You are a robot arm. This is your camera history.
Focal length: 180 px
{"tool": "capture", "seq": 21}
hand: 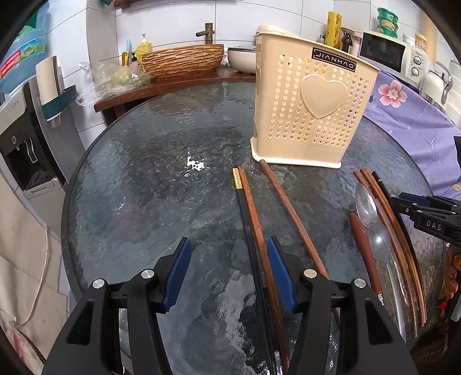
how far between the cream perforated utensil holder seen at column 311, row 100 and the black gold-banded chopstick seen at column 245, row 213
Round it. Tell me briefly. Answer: Just about 14 centimetres.
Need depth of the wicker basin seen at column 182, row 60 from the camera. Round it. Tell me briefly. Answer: Depth: 52 centimetres.
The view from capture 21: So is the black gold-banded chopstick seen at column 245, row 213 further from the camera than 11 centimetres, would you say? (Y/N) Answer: Y
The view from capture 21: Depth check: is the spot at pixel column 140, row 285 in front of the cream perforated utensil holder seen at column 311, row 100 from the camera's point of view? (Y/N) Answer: Y
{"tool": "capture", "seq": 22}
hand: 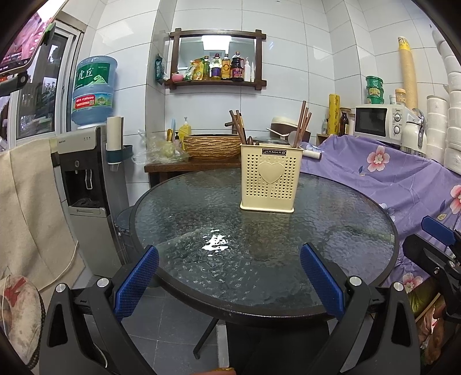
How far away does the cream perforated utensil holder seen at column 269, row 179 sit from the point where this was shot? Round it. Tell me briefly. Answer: Somewhere near 39 centimetres.
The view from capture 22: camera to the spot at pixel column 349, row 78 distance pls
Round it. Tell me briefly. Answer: Approximately 98 centimetres.
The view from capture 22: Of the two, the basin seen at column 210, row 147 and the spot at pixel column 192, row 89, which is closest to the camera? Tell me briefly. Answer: The basin seen at column 210, row 147, I think.
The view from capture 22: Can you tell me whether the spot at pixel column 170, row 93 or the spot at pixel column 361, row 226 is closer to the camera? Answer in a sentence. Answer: That's the spot at pixel column 361, row 226.
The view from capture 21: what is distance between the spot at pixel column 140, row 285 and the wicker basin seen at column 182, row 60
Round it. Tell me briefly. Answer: About 73 centimetres.
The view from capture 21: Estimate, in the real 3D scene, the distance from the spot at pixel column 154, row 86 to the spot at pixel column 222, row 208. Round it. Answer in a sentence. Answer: My estimate is 62 centimetres.
